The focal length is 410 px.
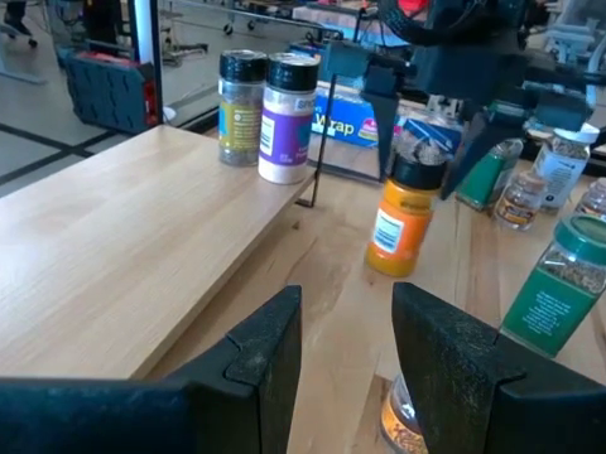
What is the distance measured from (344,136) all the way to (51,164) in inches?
74.20

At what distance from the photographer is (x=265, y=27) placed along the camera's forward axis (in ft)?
14.422

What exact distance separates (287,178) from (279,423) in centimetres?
32.8

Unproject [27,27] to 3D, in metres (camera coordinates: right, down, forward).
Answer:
(-2.325, -1.686, 3.440)

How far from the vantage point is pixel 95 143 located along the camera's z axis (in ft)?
7.294

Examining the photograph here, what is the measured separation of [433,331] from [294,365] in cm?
3.0

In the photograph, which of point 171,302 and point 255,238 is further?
point 255,238

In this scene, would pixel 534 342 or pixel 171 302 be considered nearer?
pixel 171 302

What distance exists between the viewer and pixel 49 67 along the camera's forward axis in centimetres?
313.5

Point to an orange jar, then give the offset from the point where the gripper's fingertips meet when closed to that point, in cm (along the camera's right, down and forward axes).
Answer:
[400,217], offset (6.8, -2.8, 22.3)

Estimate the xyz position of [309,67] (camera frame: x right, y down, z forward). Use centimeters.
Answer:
(0.6, -13.5, 34.6)

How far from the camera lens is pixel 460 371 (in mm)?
68

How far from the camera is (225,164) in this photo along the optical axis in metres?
0.415

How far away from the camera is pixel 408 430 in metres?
0.219

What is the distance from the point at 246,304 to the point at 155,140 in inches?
9.05

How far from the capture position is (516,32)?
9.25 inches

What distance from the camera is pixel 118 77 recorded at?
2.129 meters

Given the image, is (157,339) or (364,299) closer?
(157,339)
